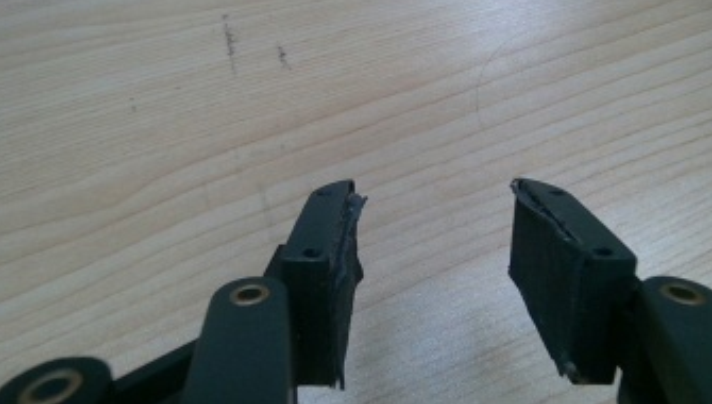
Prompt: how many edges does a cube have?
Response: 12 edges

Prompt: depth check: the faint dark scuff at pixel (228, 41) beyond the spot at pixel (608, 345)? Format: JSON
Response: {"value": true}

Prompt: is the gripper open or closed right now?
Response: the gripper is open, with a gap between its fingers.

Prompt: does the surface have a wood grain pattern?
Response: yes, there are wood grain lines running across it.

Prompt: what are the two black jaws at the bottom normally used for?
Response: gripping and picking up objects

